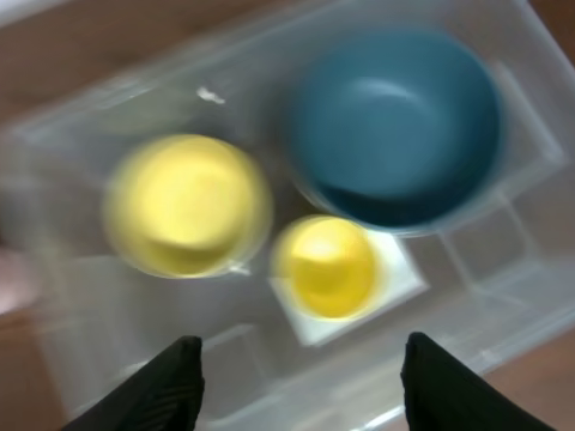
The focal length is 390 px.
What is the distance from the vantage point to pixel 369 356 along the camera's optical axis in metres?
0.358

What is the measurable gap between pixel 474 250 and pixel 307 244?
0.622 feet

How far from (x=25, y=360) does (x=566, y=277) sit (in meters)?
0.520

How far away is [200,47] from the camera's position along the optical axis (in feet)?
1.386

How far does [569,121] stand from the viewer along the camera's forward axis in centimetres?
39.7

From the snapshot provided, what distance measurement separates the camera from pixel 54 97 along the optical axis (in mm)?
415

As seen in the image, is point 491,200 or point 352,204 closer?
point 352,204

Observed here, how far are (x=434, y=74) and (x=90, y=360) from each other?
0.400 metres

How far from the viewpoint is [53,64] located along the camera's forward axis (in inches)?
16.65

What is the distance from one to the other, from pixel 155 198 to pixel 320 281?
179 millimetres

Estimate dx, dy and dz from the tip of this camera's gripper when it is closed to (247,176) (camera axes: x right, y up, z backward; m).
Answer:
(-0.033, 0.066, -0.226)

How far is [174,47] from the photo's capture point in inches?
16.66

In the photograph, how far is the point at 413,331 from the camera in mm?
361

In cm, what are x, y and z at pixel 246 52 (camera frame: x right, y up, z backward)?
(-4.4, 17.6, -41.8)

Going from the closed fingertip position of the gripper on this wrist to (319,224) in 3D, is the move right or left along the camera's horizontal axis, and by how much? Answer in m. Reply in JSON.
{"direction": "right", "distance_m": 0.023}

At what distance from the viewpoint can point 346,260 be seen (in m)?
0.288

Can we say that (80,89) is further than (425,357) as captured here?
Yes

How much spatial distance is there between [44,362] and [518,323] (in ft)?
1.311

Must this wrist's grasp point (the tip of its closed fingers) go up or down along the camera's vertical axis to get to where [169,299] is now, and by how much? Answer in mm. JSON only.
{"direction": "down", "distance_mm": 47}

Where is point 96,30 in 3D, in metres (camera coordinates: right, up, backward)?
(-0.211, 0.204, -0.429)

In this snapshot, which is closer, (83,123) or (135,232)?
(135,232)

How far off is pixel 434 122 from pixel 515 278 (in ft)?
0.559

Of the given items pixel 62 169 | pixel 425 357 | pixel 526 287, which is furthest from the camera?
pixel 62 169

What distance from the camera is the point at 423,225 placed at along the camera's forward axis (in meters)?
0.283

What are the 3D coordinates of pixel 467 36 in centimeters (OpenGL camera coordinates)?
(19.7, 19.5, -41.8)

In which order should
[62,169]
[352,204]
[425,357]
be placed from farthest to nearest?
[62,169] → [352,204] → [425,357]

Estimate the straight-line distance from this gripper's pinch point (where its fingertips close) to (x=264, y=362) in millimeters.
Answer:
284
